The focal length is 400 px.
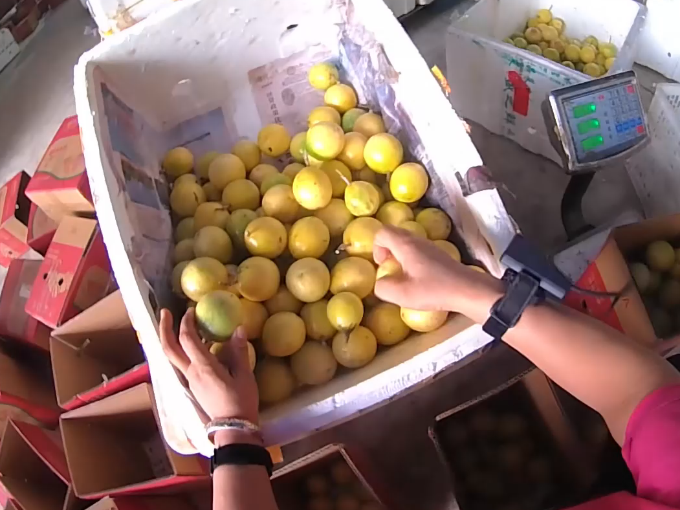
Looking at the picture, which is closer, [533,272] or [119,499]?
[533,272]

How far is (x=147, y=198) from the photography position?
54.4 centimetres

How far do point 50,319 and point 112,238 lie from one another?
54.6cm

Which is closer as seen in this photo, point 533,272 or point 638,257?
point 533,272

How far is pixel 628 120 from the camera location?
577 mm

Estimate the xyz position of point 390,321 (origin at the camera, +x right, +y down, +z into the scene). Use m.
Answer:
(0.063, 0.085, 0.503)

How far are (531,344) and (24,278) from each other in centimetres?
126.7

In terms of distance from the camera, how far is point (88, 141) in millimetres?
440

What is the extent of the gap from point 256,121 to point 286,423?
0.529 m

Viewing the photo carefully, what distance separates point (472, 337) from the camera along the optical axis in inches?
16.58

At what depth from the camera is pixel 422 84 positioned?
449 mm

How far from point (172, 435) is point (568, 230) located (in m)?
0.939

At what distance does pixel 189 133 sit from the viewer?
69.1cm

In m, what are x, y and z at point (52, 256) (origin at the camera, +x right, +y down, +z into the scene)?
(-0.723, 0.028, 0.812)

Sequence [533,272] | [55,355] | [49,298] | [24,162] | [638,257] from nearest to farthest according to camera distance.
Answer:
[533,272], [638,257], [55,355], [49,298], [24,162]

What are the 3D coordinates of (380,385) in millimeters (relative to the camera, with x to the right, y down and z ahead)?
(42, 144, 421)

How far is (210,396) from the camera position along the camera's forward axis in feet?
1.265

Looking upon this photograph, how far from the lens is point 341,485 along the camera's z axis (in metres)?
0.693

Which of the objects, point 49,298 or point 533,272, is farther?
point 49,298

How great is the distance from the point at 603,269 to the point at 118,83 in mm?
809

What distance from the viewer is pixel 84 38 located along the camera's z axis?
84.60 inches

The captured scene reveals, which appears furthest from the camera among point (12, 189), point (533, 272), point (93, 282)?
point (12, 189)

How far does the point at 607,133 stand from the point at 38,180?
1348 millimetres
